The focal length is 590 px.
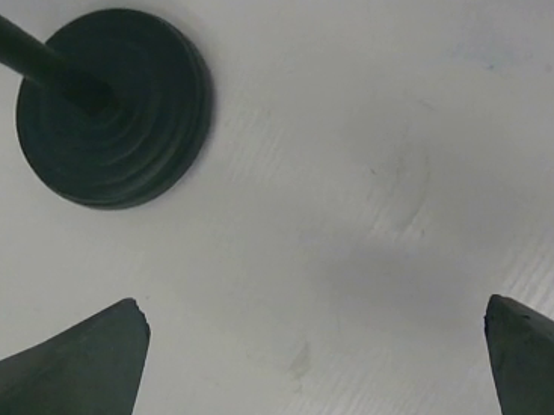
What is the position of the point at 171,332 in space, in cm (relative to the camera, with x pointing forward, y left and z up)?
(33.7, 6.0, -7.2)

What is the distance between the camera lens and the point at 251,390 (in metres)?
0.323

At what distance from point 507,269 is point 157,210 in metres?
0.194

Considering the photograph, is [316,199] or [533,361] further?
[316,199]

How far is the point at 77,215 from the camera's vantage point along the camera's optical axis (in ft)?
1.167

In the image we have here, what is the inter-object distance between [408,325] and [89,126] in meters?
0.208

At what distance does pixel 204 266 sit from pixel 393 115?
0.132m

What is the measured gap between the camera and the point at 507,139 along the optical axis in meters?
0.291

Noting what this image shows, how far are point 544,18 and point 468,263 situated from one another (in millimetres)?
128

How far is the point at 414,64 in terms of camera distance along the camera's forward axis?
0.305 m

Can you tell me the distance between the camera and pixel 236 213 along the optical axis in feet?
1.078

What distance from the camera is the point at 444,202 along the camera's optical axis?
29.8 centimetres

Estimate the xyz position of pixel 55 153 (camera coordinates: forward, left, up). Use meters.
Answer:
(0.347, 0.126, 0.030)

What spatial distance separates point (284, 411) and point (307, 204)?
114mm

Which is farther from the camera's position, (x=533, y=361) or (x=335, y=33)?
(x=335, y=33)

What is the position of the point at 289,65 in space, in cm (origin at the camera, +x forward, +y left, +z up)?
(32.3, -0.7, 7.6)

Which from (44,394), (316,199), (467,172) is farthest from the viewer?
(316,199)

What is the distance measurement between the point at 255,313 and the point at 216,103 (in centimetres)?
11.8

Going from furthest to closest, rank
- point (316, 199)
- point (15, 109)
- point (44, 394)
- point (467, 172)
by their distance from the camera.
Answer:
1. point (15, 109)
2. point (316, 199)
3. point (467, 172)
4. point (44, 394)

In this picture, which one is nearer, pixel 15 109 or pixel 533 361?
pixel 533 361

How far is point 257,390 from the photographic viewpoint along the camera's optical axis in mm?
322

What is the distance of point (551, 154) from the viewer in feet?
0.934

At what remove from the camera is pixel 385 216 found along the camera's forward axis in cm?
30.6
